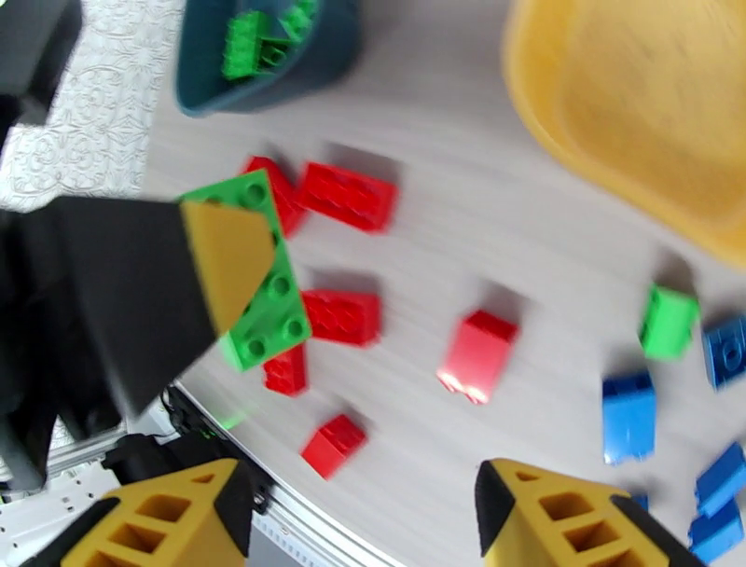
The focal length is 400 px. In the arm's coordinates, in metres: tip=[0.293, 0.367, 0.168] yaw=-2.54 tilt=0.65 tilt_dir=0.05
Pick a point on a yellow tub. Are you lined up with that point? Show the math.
Yellow tub: pixel (628, 87)
Going straight down, the gripper lands at: (506, 352)
Error right in the image: about 0.069 m
Error up in the image: about 0.147 m
Image right, in the arm's axes = (cos(yaw), sin(yaw)) = (cos(-2.54), sin(-2.54)) = (-0.824, -0.566)
Image up, in the arm's axes = (-sin(yaw), cos(yaw)) = (0.566, -0.824)
Move = error right * image right + error up * image up = 0.069 * (-0.824, -0.566) + 0.147 * (0.566, -0.824) = (0.026, -0.160) m
Target = tip + move = (0.293, 0.367) + (0.026, -0.160) = (0.319, 0.207) m
Distance to move = sqrt(0.026^2 + (-0.160)^2) = 0.162 m
Lined up (within 0.02 m)? 0.162 >= 0.02, so no
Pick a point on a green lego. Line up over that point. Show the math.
Green lego: pixel (671, 313)
Going straight down, the gripper lands at: (506, 352)
Error right in the image: about 0.087 m
Error up in the image: about 0.028 m
Image right, in the arm's axes = (cos(yaw), sin(yaw)) = (cos(-2.54), sin(-2.54)) = (-0.824, -0.566)
Image up, in the arm's axes = (-sin(yaw), cos(yaw)) = (0.566, -0.824)
Move = error right * image right + error up * image up = 0.087 * (-0.824, -0.566) + 0.028 * (0.566, -0.824) = (-0.056, -0.072) m
Target = tip + move = (0.293, 0.367) + (-0.056, -0.072) = (0.237, 0.295) m
Distance to move = sqrt((-0.056)^2 + (-0.072)^2) = 0.091 m
Lined up already (within 0.02 m)? 0.091 >= 0.02, so no
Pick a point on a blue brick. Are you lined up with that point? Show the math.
Blue brick: pixel (628, 394)
Going straight down, the gripper lands at: (506, 352)
Error right in the image: about 0.070 m
Error up in the image: about -0.016 m
Image right, in the arm's axes = (cos(yaw), sin(yaw)) = (cos(-2.54), sin(-2.54)) = (-0.824, -0.566)
Image up, in the arm's axes = (-sin(yaw), cos(yaw)) = (0.566, -0.824)
Move = error right * image right + error up * image up = 0.070 * (-0.824, -0.566) + (-0.016) * (0.566, -0.824) = (-0.067, -0.026) m
Target = tip + move = (0.293, 0.367) + (-0.067, -0.026) = (0.226, 0.341) m
Distance to move = sqrt((-0.067)^2 + (-0.026)^2) = 0.072 m
Lined up (within 0.02 m)? 0.072 >= 0.02, so no
